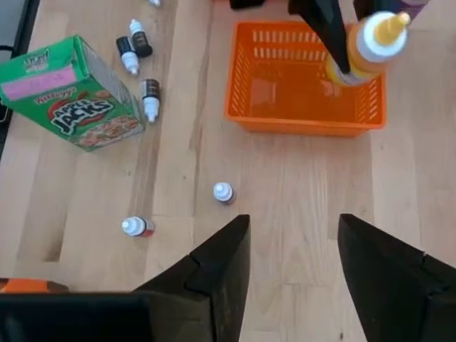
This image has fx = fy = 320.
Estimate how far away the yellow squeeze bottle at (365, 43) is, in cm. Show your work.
Actual size ≈ 3.3 cm
Edge pixels: (350, 30), (387, 62)
Size in the image = √((387 - 350)² + (62 - 30)²) = 49 px
Depth = focal length · actual size / size in the image = 320 · 3.3 / 49 = 21.6 cm
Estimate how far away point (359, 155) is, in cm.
35.0
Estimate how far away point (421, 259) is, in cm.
7.3
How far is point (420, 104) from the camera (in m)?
0.361
